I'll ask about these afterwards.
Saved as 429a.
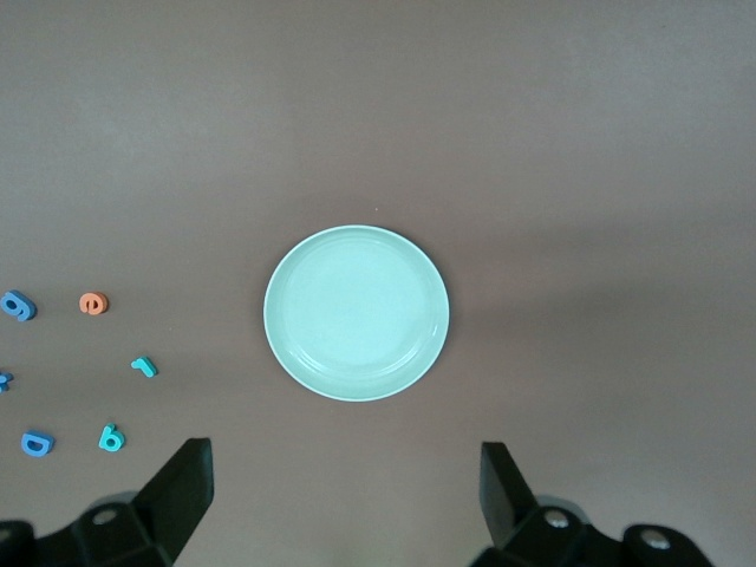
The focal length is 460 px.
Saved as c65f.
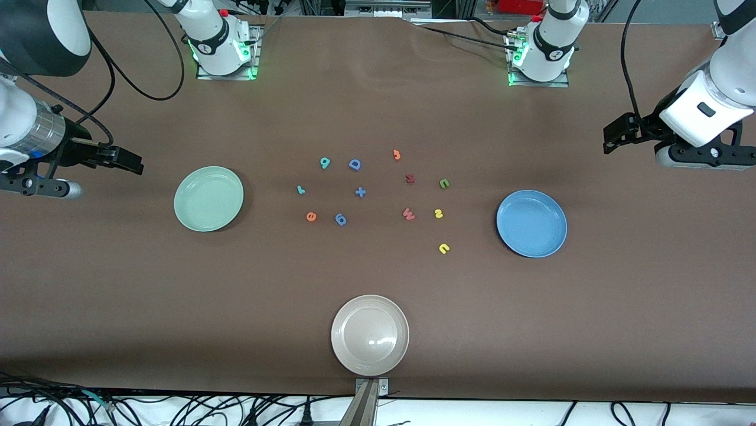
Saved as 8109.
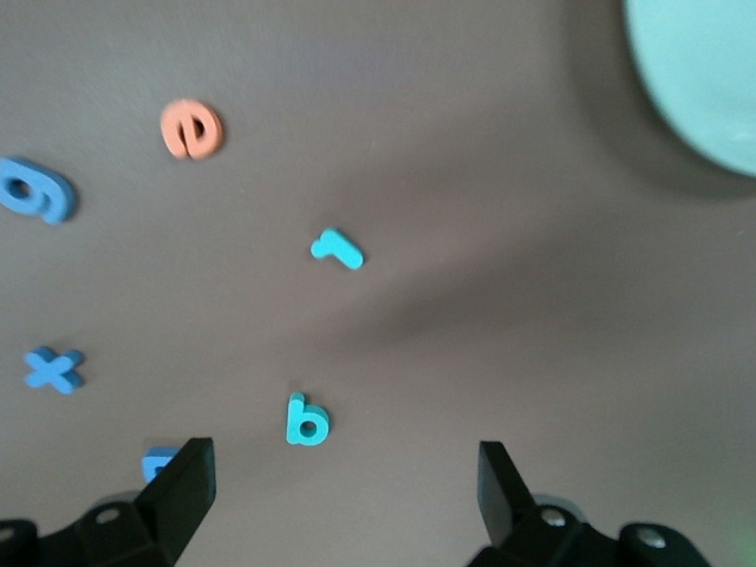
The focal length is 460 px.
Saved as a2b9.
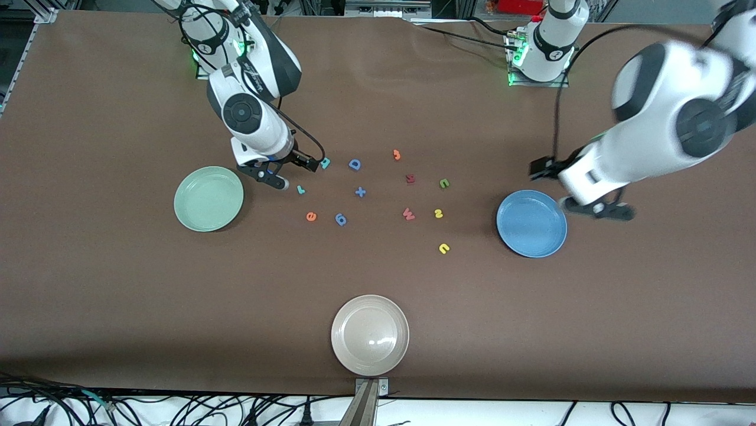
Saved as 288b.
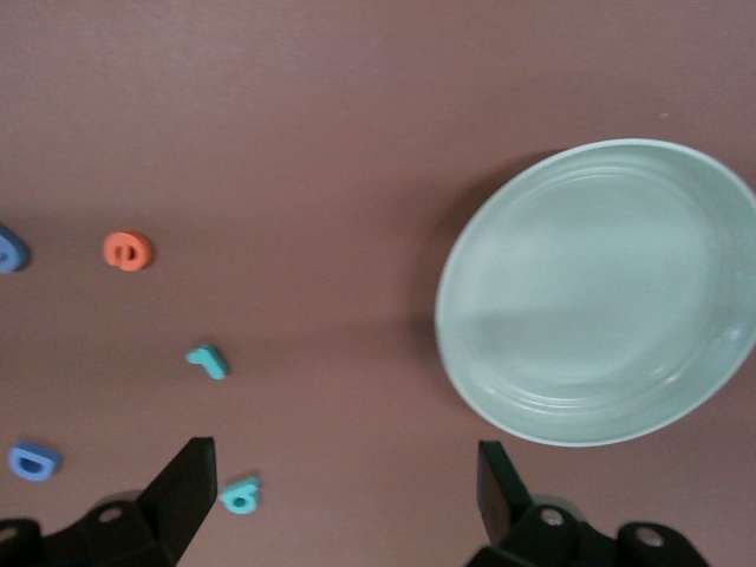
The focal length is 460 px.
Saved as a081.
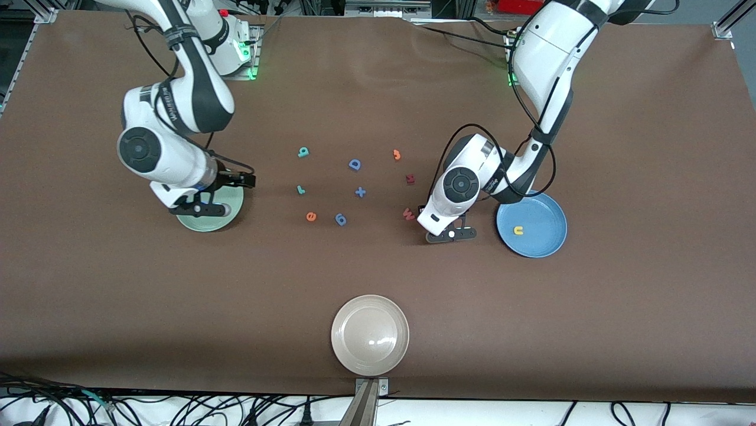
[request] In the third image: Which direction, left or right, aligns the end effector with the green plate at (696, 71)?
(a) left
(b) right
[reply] b
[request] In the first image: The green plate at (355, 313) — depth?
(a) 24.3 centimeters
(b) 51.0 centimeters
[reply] b
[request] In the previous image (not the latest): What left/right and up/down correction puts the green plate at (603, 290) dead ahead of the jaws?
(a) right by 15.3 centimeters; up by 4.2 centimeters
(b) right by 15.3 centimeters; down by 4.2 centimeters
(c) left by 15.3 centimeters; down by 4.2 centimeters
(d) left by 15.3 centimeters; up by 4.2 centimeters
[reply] a
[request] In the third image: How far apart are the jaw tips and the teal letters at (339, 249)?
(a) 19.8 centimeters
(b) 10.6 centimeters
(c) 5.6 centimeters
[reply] b
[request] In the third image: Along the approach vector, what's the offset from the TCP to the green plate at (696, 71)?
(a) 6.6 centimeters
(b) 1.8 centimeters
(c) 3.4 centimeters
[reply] a
